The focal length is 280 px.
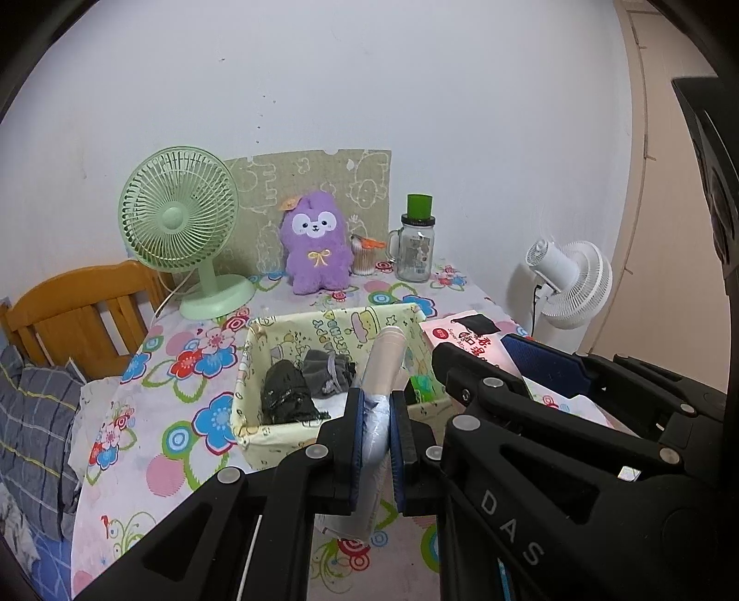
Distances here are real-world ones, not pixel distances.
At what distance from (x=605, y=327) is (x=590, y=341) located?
129mm

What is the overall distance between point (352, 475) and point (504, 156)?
0.84 meters

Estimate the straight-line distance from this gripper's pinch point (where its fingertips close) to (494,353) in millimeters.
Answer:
66

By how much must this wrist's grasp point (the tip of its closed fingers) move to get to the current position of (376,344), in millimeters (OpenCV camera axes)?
(2, -25, 1)

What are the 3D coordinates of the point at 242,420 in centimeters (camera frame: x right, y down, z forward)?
(-9.9, 7.5, 19.3)

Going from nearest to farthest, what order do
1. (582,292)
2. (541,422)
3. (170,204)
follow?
1. (541,422)
2. (170,204)
3. (582,292)

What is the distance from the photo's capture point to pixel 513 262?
83.7 cm

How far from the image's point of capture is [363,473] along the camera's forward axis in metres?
0.10

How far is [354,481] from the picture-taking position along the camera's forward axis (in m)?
0.07

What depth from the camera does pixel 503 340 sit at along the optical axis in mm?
143

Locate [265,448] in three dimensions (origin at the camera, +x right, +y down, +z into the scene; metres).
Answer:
(-0.079, 0.092, 0.185)

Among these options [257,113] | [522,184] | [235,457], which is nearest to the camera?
[235,457]

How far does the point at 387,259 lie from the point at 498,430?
0.67 m

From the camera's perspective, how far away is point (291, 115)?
476 mm

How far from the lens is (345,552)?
0.18 m

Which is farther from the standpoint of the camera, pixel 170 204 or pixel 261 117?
pixel 261 117

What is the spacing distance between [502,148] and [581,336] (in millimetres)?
1049

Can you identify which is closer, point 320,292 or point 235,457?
point 235,457

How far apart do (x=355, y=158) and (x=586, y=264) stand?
0.69 metres

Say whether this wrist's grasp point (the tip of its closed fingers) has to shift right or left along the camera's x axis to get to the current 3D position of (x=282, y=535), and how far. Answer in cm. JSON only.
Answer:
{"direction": "left", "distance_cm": 1.9}

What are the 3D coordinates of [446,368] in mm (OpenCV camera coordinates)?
(33, 20, 122)

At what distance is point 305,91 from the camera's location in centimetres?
45.0

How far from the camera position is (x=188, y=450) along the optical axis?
0.830 feet

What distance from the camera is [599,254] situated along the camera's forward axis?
0.60 m

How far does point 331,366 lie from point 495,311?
36.8cm

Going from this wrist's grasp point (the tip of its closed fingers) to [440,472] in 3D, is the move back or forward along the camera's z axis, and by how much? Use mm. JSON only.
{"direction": "back", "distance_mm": 64}

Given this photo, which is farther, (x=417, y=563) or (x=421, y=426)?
(x=417, y=563)
